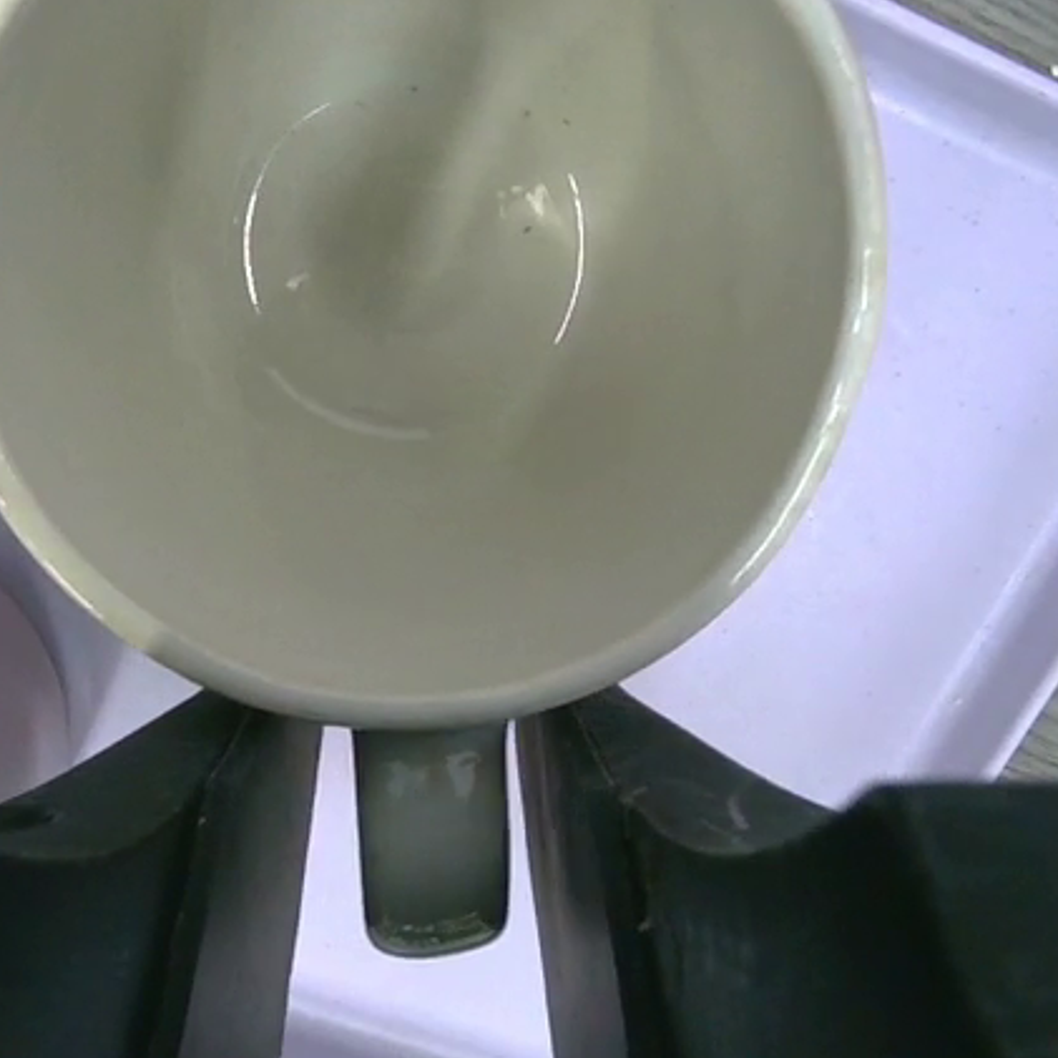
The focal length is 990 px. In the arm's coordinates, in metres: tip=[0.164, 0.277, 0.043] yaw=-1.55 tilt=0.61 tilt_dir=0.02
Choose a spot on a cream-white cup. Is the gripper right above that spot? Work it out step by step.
Cream-white cup: at (403, 267)
Spot straight below the gripper: (416, 637)
Offset right in the image: about -0.002 m
Offset up in the image: about 0.054 m
Image right, in the arm's axes = (cos(yaw), sin(yaw)) = (cos(-1.55), sin(-1.55)) = (0.021, -1.000)
Image up, in the arm's axes = (-sin(yaw), cos(yaw)) = (1.000, 0.021)
Move = offset right * image right + offset up * image up = -0.002 * (0.021, -1.000) + 0.054 * (1.000, 0.021) = (0.054, 0.003) m
Target = tip + move = (0.164, 0.277) + (0.054, 0.003) = (0.218, 0.280) m
Length of the move = sqrt(0.054^2 + 0.003^2) = 0.054 m
Lined up (within 0.02 m)? 0.054 >= 0.02, so no
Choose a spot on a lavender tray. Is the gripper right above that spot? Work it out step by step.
Lavender tray: at (1056, 383)
Spot straight below the gripper: (416, 637)
Offset right in the image: about 0.111 m
Offset up in the image: about 0.035 m
Image right, in the arm's axes = (cos(yaw), sin(yaw)) = (cos(-1.55), sin(-1.55)) = (0.021, -1.000)
Image up, in the arm's axes = (-sin(yaw), cos(yaw)) = (1.000, 0.021)
Move = offset right * image right + offset up * image up = 0.111 * (0.021, -1.000) + 0.035 * (1.000, 0.021) = (0.037, -0.110) m
Target = tip + move = (0.164, 0.277) + (0.037, -0.110) = (0.201, 0.167) m
Length of the move = sqrt(0.037^2 + (-0.110)^2) = 0.116 m
Lined up (within 0.02 m)? 0.116 >= 0.02, so no
